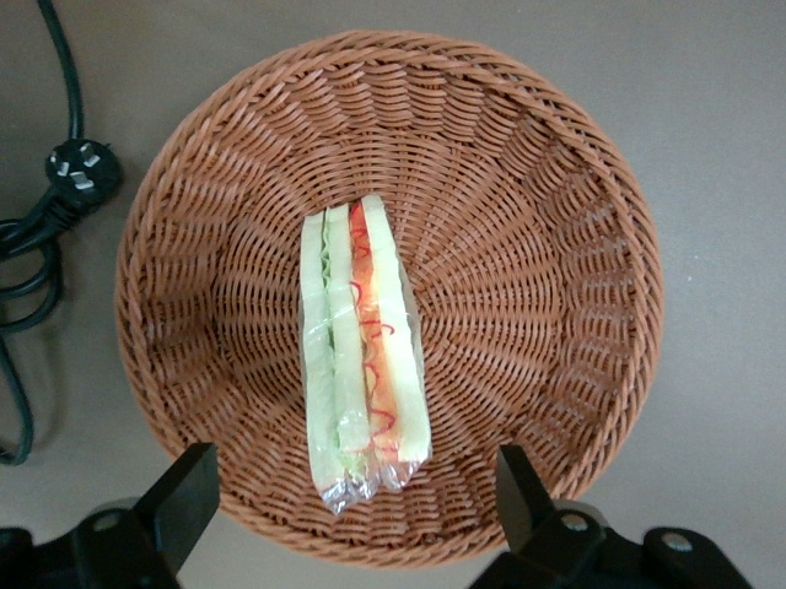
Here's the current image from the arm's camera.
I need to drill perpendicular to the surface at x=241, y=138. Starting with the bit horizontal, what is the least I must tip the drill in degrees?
Around 29 degrees.
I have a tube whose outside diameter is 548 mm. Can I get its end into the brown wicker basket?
No.
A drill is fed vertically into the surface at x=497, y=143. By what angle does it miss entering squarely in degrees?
Around 63 degrees.
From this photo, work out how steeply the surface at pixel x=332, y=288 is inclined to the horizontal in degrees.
Around 47 degrees.
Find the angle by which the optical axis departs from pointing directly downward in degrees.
Around 9 degrees.
